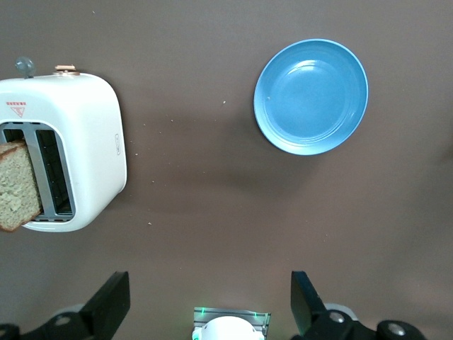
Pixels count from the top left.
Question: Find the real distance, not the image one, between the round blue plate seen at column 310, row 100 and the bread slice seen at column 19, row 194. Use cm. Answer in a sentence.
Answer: I'd say 47.5 centimeters.

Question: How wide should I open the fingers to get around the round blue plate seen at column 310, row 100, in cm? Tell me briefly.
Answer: About 19.6 centimeters across.

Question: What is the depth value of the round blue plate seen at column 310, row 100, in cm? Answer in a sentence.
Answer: I'd estimate 49.5 centimeters.

